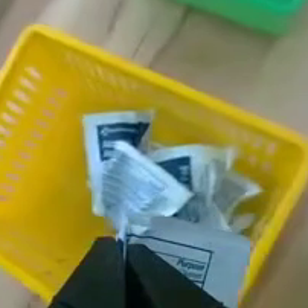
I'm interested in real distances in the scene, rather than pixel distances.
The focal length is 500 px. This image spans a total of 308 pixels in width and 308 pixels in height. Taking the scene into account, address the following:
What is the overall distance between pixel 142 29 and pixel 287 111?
0.10 meters

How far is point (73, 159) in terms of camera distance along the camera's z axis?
289 mm

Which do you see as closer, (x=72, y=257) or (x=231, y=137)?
(x=231, y=137)

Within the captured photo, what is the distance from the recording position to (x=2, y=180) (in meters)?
0.27

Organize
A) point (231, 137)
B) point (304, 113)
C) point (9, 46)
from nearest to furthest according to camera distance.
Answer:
point (231, 137), point (304, 113), point (9, 46)

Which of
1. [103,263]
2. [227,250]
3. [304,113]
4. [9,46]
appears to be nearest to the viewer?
[103,263]

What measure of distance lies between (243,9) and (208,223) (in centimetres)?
10.3

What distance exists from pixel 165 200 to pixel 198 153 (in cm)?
3.0

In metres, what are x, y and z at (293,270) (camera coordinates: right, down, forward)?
(0.068, 0.058, 0.255)

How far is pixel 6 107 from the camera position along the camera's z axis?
25.5 cm

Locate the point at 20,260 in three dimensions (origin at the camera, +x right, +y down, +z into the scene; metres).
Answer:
(-0.066, 0.052, 0.235)

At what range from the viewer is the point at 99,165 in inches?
9.95

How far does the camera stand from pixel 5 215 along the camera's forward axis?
281 millimetres

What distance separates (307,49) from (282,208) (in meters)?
0.11

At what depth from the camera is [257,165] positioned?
25.0cm

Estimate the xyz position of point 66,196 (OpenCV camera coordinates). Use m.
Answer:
(-0.052, 0.025, 0.285)

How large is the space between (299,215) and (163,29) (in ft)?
0.42

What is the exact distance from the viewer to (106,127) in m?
0.26

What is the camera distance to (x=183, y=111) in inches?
9.55

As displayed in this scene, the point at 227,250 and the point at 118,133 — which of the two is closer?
the point at 227,250

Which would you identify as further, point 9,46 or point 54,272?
point 9,46

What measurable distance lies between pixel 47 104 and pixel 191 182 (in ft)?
0.32

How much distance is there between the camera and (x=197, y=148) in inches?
9.80
